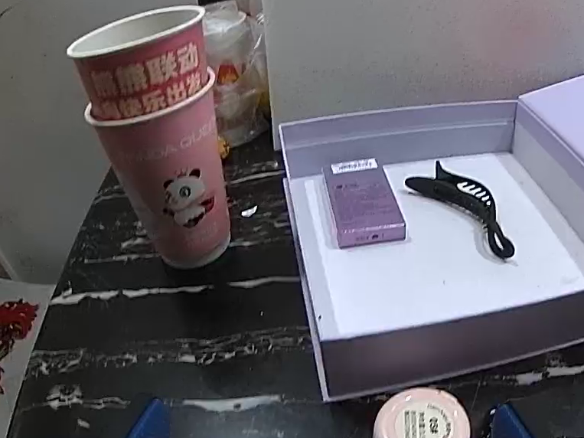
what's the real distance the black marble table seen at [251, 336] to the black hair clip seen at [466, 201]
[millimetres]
190
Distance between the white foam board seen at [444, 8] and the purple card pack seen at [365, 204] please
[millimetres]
192
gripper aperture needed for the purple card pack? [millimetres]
51
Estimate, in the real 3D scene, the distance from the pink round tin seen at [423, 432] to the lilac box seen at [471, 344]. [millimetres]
56
